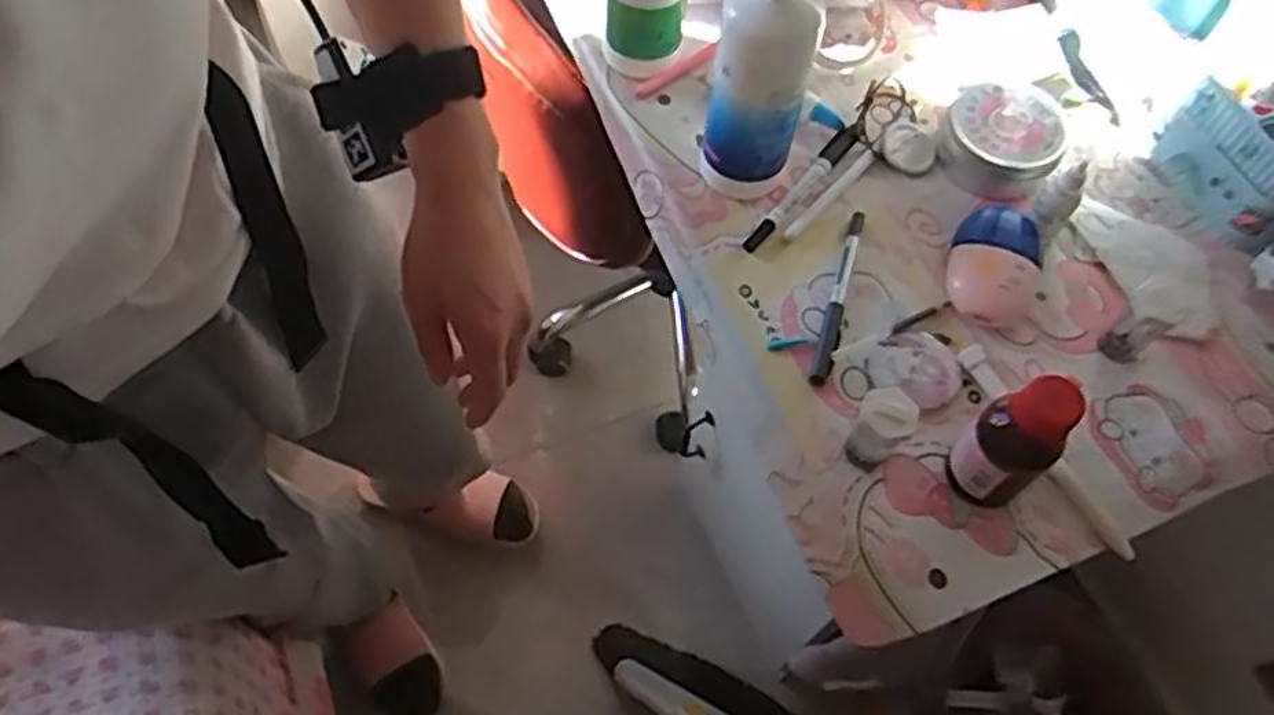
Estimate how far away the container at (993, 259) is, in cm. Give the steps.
Edge pixels: (993, 204), (993, 328)
Real span across the view: about 8.0 cm
Span in pixels = 328 - 204 = 124 px
Focal length: about 910 px
Distance from the camera = focal length * real span / span in pixels = 910 * 8.0 / 124 = 58.7 cm
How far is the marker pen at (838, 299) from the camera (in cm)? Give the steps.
Edge pixels: (859, 211), (817, 386)
Real span across the view: about 11.7 cm
Span in pixels = sqrt((859 - 817)^2 + (386 - 211)^2) = 180 px
Distance from the camera = focal length * real span / span in pixels = 910 * 11.7 / 180 = 59.1 cm
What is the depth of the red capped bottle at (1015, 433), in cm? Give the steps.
Edge pixels: (954, 493), (1077, 382)
Real span across the view: about 8.9 cm
Span in pixels = sqrt((1077 - 954)^2 + (493 - 382)^2) = 166 px
Distance from the camera = focal length * real span / span in pixels = 910 * 8.9 / 166 = 48.8 cm
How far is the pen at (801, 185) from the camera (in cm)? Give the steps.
Edge pixels: (859, 123), (745, 250)
Real span across the view: about 11.8 cm
Span in pixels = sqrt((859 - 745)^2 + (250 - 123)^2) = 171 px
Distance from the camera = focal length * real span / span in pixels = 910 * 11.8 / 171 = 62.8 cm
